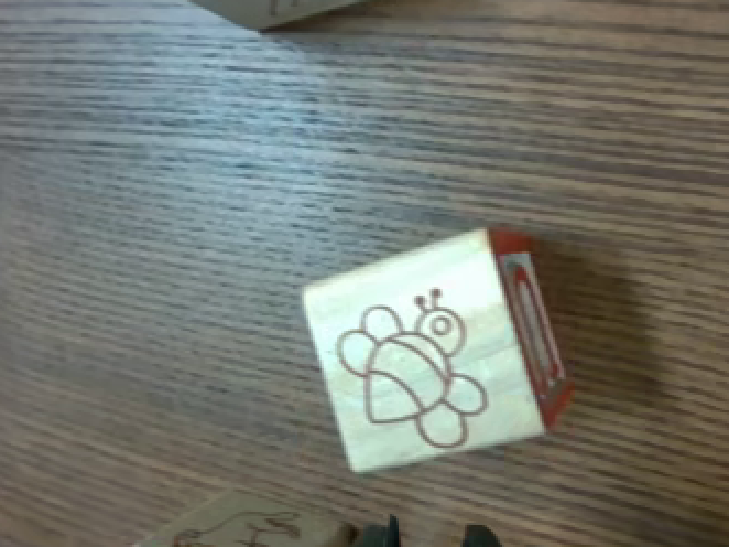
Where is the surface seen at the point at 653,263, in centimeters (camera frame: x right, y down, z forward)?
(4.8, -0.2, 11.5)

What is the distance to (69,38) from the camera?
6.34 inches

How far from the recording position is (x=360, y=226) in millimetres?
136

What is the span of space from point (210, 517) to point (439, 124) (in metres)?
0.085

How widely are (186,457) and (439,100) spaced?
0.299ft

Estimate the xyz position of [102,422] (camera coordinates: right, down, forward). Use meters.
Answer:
(-0.058, 0.033, 0.164)

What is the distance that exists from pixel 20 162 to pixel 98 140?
0.073 ft

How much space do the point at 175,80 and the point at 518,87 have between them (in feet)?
0.233

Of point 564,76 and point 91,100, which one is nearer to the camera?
point 564,76

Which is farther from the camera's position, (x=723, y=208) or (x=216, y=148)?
(x=216, y=148)

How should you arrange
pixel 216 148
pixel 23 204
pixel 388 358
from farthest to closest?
pixel 23 204 → pixel 216 148 → pixel 388 358

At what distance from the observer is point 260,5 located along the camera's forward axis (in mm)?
129

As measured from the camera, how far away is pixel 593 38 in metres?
0.117

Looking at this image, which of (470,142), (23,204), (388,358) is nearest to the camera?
(388,358)

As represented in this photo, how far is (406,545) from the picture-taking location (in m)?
0.136

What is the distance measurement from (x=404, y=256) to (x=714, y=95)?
57 mm

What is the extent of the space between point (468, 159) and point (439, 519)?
0.220 ft

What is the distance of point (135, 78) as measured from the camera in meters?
0.155

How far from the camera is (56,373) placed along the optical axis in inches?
6.62

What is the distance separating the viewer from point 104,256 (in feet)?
0.527

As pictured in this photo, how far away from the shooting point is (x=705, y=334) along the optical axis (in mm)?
112

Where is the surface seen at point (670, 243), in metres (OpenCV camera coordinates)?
(0.051, -0.005, 0.114)

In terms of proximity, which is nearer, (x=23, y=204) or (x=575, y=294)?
(x=575, y=294)
